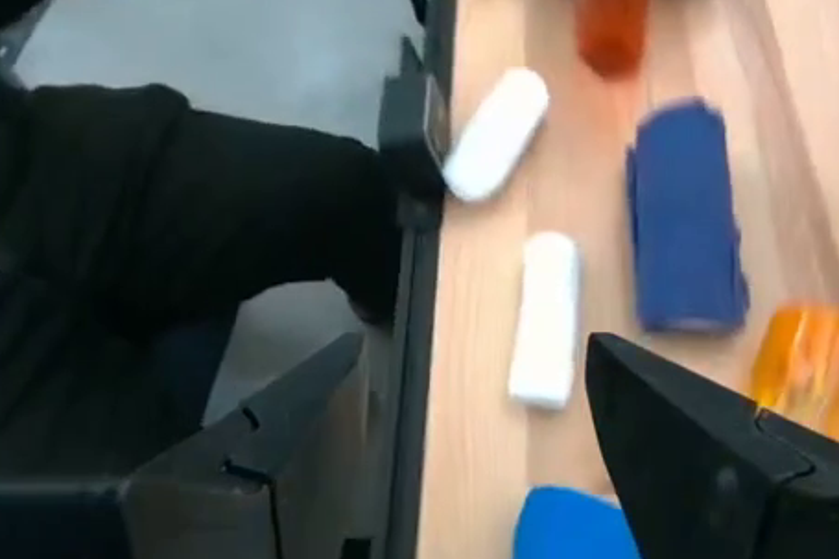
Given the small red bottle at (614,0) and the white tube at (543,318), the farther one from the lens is the small red bottle.
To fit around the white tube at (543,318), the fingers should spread 2.7 centimeters.
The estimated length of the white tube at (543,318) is 8.2 centimeters.
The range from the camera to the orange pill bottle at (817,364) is 22.4 centimeters.
